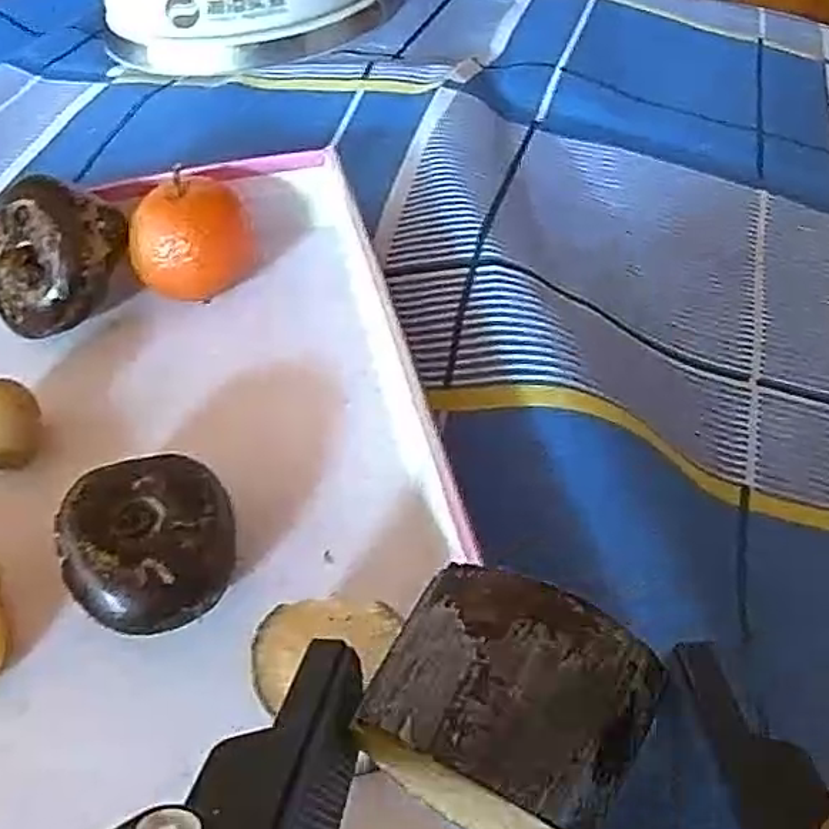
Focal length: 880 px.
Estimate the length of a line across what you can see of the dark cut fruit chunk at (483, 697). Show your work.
Physical span ≈ 3.3 cm
Edge pixels: (383, 648), (629, 768)
Span in pixels = sqrt((629 - 383)^2 + (768 - 648)^2) = 274 px
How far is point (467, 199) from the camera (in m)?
0.28
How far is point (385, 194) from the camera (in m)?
0.30
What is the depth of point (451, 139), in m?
0.30
